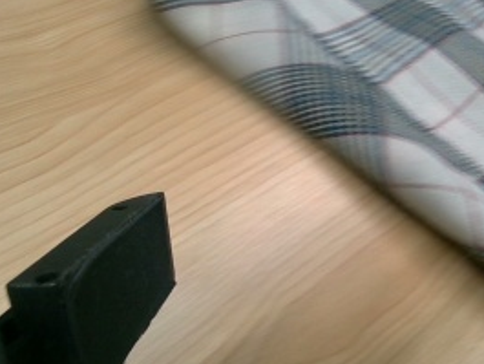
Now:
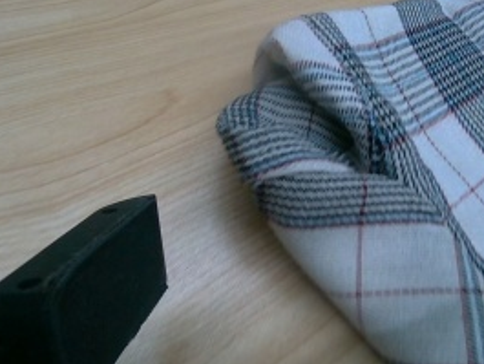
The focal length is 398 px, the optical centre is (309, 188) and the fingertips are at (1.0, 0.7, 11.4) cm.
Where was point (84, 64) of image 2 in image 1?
out of view
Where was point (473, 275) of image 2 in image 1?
[291, 24]
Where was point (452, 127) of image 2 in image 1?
out of view
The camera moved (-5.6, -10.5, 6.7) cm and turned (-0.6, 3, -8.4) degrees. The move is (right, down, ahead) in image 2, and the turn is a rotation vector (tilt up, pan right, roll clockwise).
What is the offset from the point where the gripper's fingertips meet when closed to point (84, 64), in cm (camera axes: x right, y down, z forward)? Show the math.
Match in image 1: out of view, so can't triangulate
Depth by eye ≈ 15.4 cm
Right of the camera = (x - centre x) · depth / focal length = (84 - 309) · 15.4 / 398 = -8.7 cm
Down from the camera = (y - centre y) · depth / focal length = (64 - 188) · 15.4 / 398 = -4.8 cm
From the fingertips = (right, down, depth) - fingertips = (-8.7, -4.8, 15.4) - (1.0, 0.7, 11.4) = (-9.7, -5.5, 4.0) cm
If I closed now, would that point be between the fingertips? no
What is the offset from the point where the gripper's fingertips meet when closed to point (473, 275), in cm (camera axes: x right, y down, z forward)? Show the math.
Match in image 1: (291, 24)
Lens distortion: small
Without the rotation = (291, 24) rotated by (0.6, -3, 8.4) degrees = (295, 16)
Parallax in y = 16 - 275 = -259 px
Pixels from centre = 16 - 188 = -172 px
Depth = (focal length · move down - pixels from centre · move ahead) / parallax = (398 · (-10.5) - (-172) · 6.7) / (-259) = (-4179 - (-1152.4)) / (-259) = -3026.6 / (-259) = 11.7 cm
Right of the camera = (x - centre x) · depth / focal length = (473 - 309) · 11.7 / 398 = 4.8 cm
Down from the camera = (y - centre y) · depth / focal length = (275 - 188) · 11.7 / 398 = 2.6 cm
From the fingertips = (right, down, depth) - fingertips = (4.8, 2.6, 11.7) - (1.0, 0.7, 11.4) = (3.8, 1.9, 0.3) cm
If I closed now, would that point be between the fingertips? no
